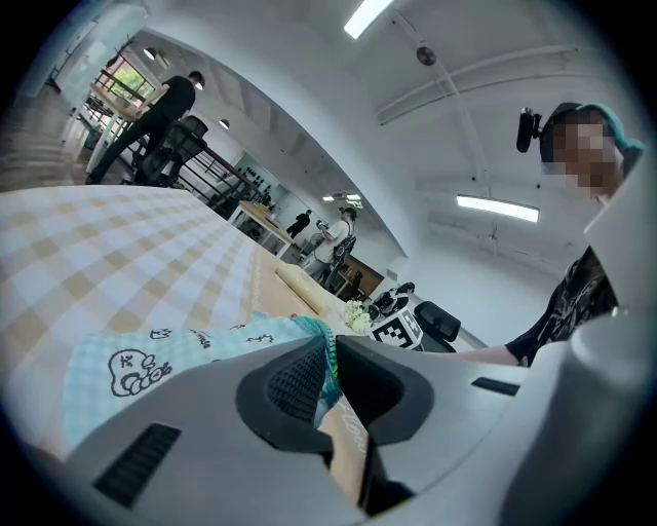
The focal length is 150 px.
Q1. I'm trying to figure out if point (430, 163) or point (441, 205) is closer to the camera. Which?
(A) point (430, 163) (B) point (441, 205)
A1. A

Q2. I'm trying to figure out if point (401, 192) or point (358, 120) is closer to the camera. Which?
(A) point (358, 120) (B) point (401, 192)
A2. A

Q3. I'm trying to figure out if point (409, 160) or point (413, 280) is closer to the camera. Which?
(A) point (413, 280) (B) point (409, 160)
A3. B

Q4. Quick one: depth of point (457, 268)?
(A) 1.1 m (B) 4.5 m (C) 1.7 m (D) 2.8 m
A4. D

